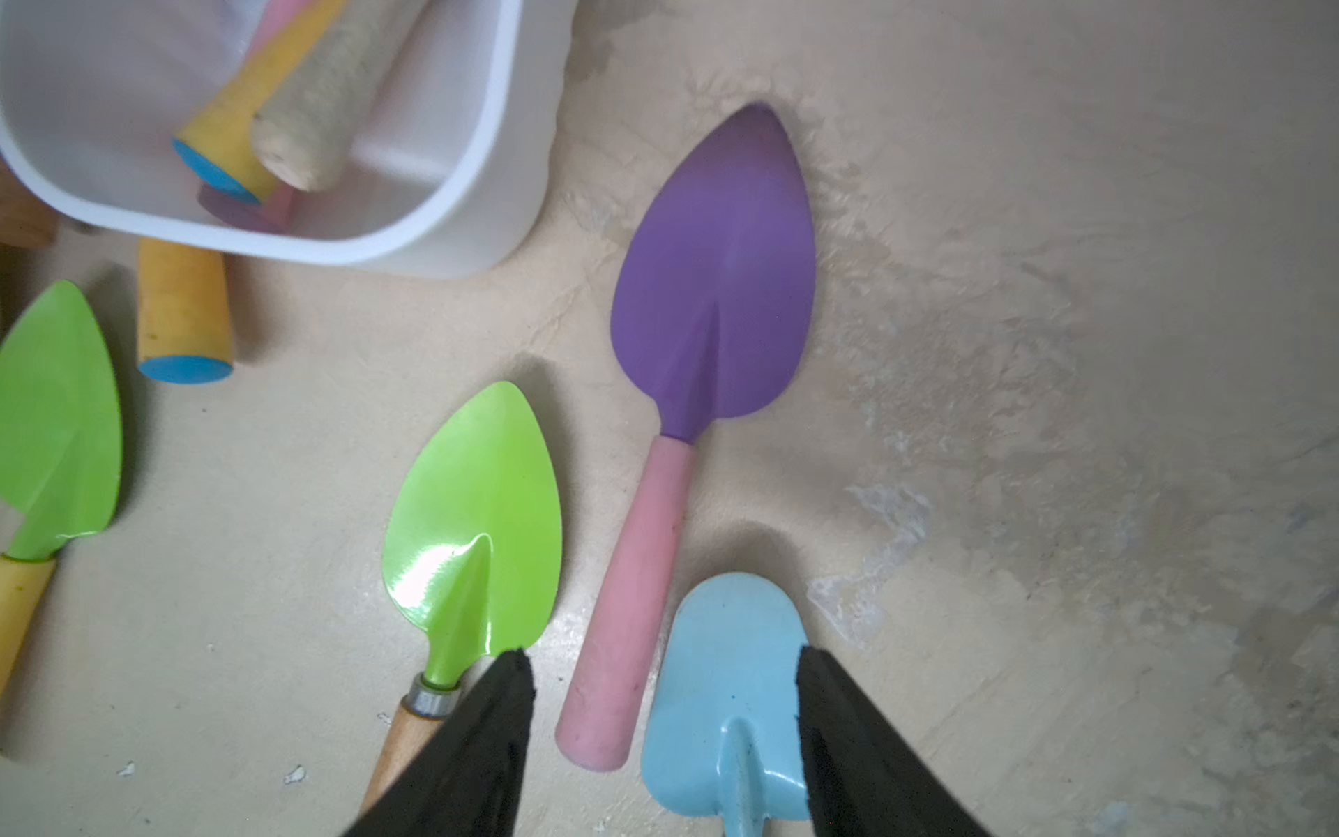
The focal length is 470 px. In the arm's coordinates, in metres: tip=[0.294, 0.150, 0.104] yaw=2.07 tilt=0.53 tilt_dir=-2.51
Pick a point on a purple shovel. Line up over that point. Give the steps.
Purple shovel: at (713, 300)
Where the gripper would land: (681, 566)
Offset right in the picture ≈ 0.012 m
Offset up in the picture ≈ 0.096 m
Picture right, in the arm's axes = (cos(yaw), sin(yaw)) = (cos(2.07), sin(2.07)) = (-0.479, 0.878)
Picture up, in the arm's axes = (-sin(yaw), cos(yaw)) = (-0.878, -0.479)
Move = offset right × picture right + offset up × picture up = 0.012 × (-0.479, 0.878) + 0.096 × (-0.878, -0.479) = (-0.090, -0.035) m
Goal = tip + move = (0.294, 0.150) + (-0.090, -0.035) = (0.204, 0.115) m
Distance to move = √((-0.090)² + (-0.035)²) = 0.097 m
Already lined up (within 0.02 m)? 0.097 ≥ 0.02, so no
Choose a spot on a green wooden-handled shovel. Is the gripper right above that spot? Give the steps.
Green wooden-handled shovel: at (471, 556)
Where the gripper would land: (681, 566)
Offset right in the picture ≈ -0.085 m
Offset up in the picture ≈ 0.002 m
Picture right, in the arm's axes = (cos(yaw), sin(yaw)) = (cos(2.07), sin(2.07)) = (-0.479, 0.878)
Picture up, in the arm's axes = (-sin(yaw), cos(yaw)) = (-0.878, -0.479)
Move = offset right × picture right + offset up × picture up = -0.085 × (-0.479, 0.878) + 0.002 × (-0.878, -0.479) = (0.039, -0.076) m
Goal = tip + move = (0.294, 0.150) + (0.039, -0.076) = (0.333, 0.074) m
Distance to move = √(0.039² + (-0.076)²) = 0.085 m
Lined up (within 0.02 m)? 0.085 ≥ 0.02, so no
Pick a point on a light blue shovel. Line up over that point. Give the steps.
Light blue shovel: at (722, 765)
Where the gripper would land: (681, 566)
Offset right in the picture ≈ 0.017 m
Offset up in the picture ≈ -0.072 m
Picture right, in the arm's axes = (cos(yaw), sin(yaw)) = (cos(2.07), sin(2.07)) = (-0.479, 0.878)
Picture up, in the arm's axes = (-sin(yaw), cos(yaw)) = (-0.878, -0.479)
Move = offset right × picture right + offset up × picture up = 0.017 × (-0.479, 0.878) + (-0.072) × (-0.878, -0.479) = (0.055, 0.049) m
Goal = tip + move = (0.294, 0.150) + (0.055, 0.049) = (0.349, 0.199) m
Distance to move = √(0.055² + 0.049²) = 0.074 m
Already lined up (within 0.02 m)? 0.074 ≥ 0.02, so no
